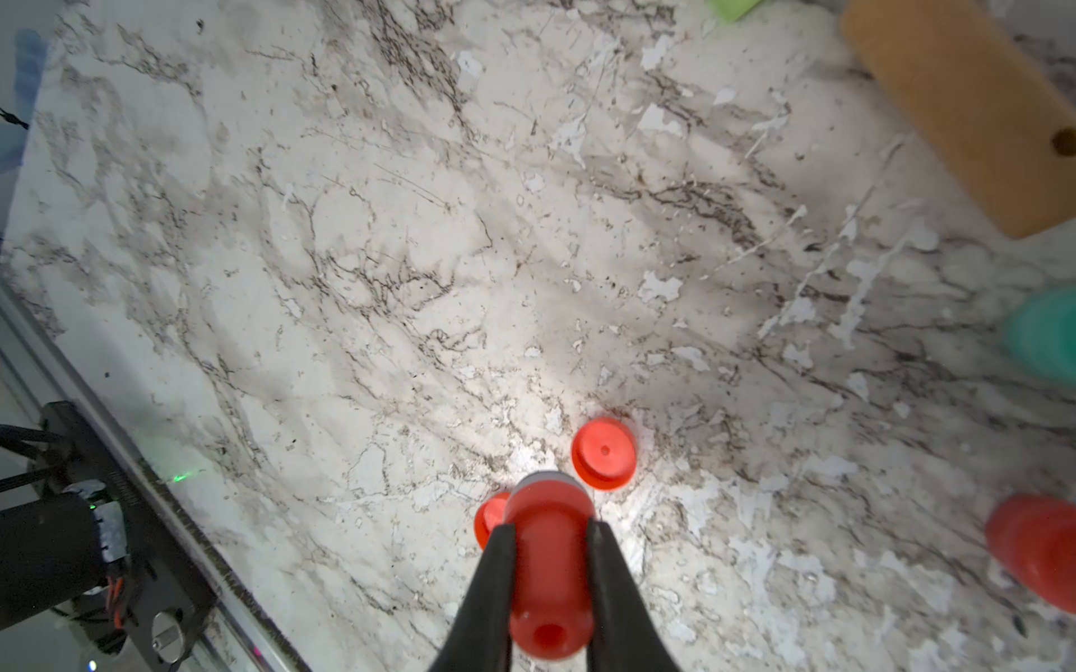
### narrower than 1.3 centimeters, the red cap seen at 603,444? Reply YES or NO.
NO

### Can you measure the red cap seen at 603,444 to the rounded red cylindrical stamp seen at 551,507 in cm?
6.8 centimeters

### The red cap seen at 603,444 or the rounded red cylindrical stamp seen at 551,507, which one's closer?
the rounded red cylindrical stamp

